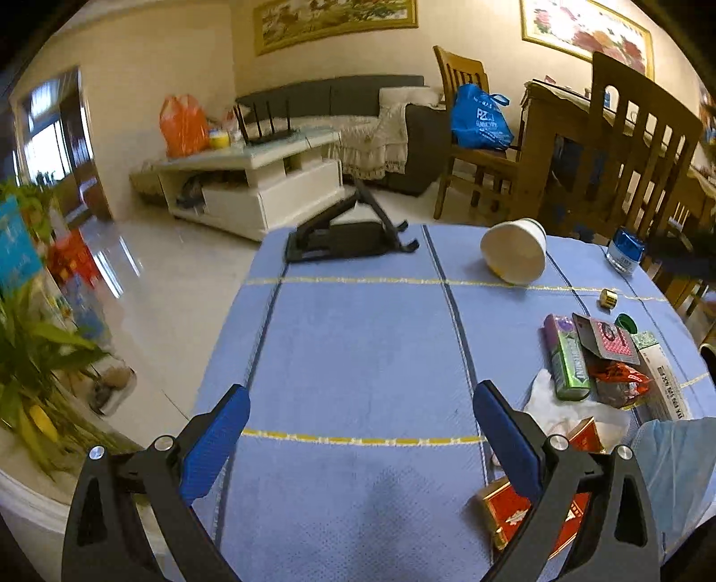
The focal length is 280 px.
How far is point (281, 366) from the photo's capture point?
20.2 cm

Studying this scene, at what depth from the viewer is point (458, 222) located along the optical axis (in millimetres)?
1319

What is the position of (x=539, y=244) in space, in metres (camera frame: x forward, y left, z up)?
(0.224, -0.176, 0.064)

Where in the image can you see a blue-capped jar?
[627,249]

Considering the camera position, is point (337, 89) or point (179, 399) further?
point (337, 89)

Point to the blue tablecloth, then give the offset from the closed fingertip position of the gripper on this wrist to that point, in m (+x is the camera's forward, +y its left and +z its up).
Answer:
(358, 349), offset (0.082, 0.001, 0.003)

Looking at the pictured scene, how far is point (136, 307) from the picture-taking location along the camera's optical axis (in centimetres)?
94.7

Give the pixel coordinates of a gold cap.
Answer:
[609,299]

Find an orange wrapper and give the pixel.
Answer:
[620,381]

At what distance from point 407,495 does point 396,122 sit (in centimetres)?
162.6

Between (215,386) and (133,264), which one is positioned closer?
(215,386)

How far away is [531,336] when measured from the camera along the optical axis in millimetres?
212

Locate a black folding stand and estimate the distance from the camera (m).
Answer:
(345, 233), 0.324 m

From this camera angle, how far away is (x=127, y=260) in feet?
4.17

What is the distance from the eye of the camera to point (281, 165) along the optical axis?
1075mm

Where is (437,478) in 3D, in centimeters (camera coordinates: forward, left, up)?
(13.8, -4.7, -10.2)

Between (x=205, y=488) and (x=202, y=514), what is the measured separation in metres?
0.11

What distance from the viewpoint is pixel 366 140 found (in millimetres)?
1411

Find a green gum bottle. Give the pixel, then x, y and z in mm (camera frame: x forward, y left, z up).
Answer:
(566, 358), at (172, -166, -40)

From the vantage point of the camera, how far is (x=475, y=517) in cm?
11.6

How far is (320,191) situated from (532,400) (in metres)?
1.36

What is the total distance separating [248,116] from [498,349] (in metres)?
3.35

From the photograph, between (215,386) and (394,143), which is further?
(394,143)
